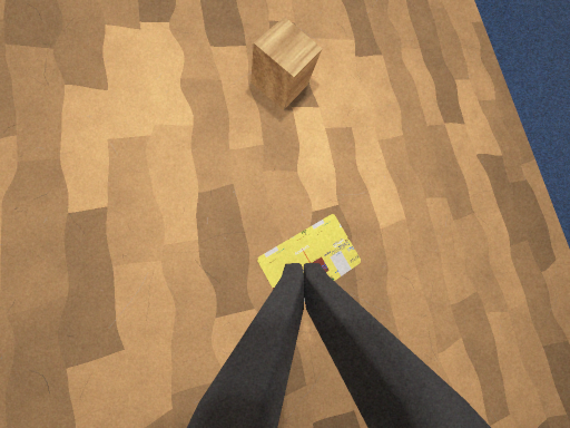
offset to the cube at x=283, y=62, gripper frame:
Left 1.1 cm, up 15.3 cm, forward 8.6 cm
fingertips to the spot at pixel x=418, y=309 along approach axis:
7.9 cm
fingertip-to-spot at pixel x=477, y=380 displacement:
Right 17.6 cm, down 13.7 cm, forward 6.6 cm
